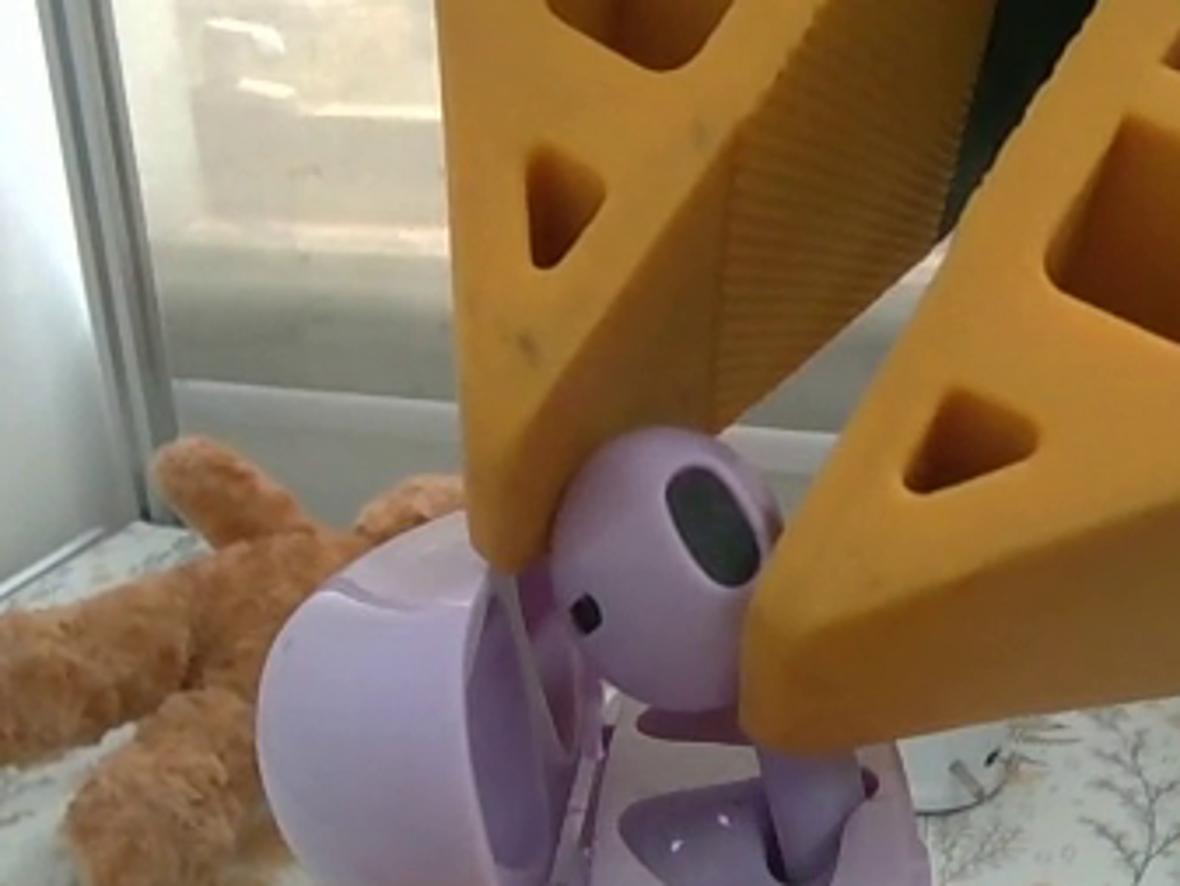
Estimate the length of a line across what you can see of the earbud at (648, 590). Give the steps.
Real size ≈ 1.4 cm
Edges: (623, 690), (689, 436)
Size in pixels = √((689 − 623)² + (690 − 436)²) = 262 px
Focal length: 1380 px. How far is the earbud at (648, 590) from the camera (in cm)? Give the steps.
Distance = focal length × real size / size in pixels = 1380 × 1.4 / 262 = 7.4 cm
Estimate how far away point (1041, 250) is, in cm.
6.7
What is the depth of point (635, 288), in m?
0.070
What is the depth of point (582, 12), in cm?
8.0
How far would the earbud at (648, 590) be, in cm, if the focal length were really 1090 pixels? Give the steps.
Distance = focal length × real size / size in pixels = 1090 × 1.4 / 262 = 5.8 cm
